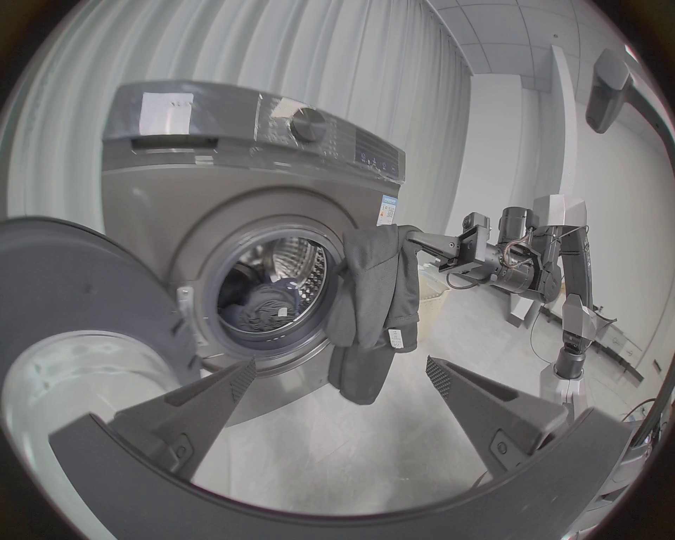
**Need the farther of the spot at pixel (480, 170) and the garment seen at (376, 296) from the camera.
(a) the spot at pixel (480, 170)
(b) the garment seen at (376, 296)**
a

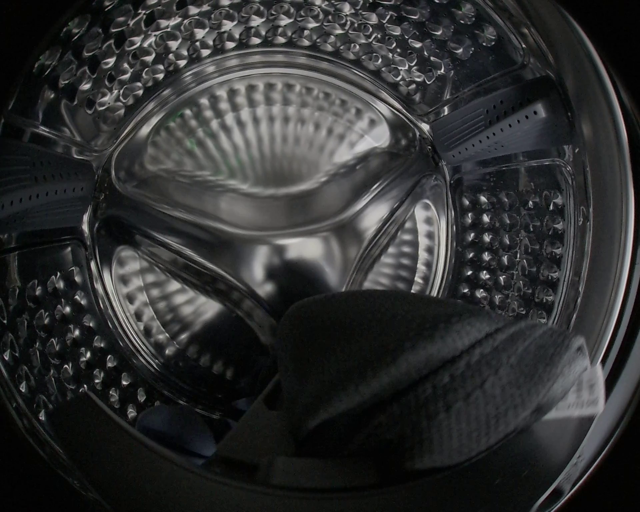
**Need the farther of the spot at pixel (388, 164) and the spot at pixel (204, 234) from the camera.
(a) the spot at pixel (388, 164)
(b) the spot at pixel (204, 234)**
a

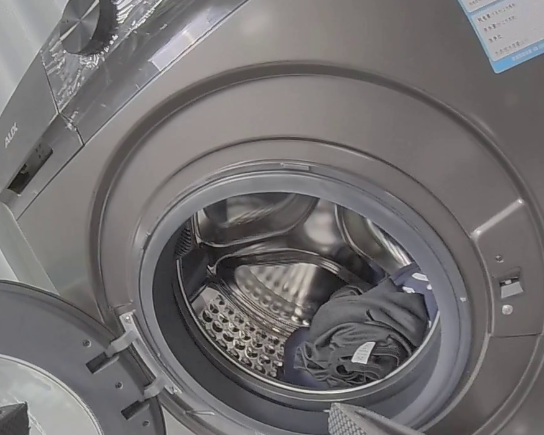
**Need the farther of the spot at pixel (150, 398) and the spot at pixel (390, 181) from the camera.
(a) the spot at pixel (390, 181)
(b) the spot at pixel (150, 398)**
b

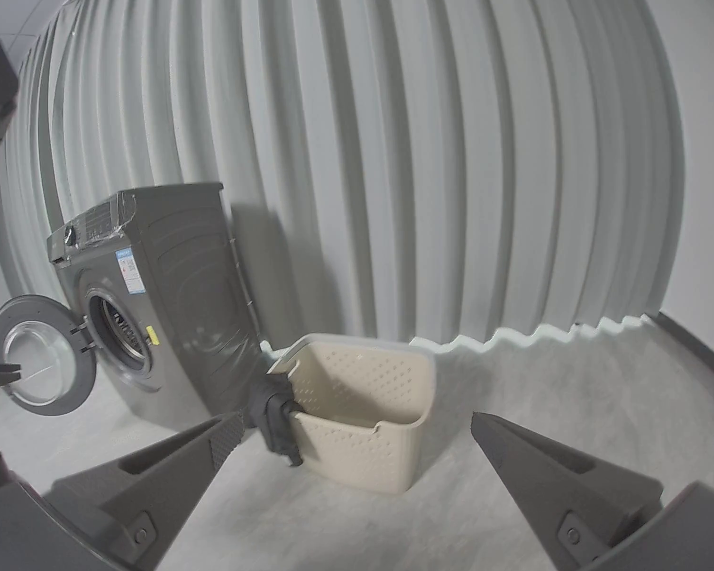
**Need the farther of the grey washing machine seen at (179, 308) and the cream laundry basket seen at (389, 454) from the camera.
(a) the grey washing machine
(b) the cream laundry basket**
a

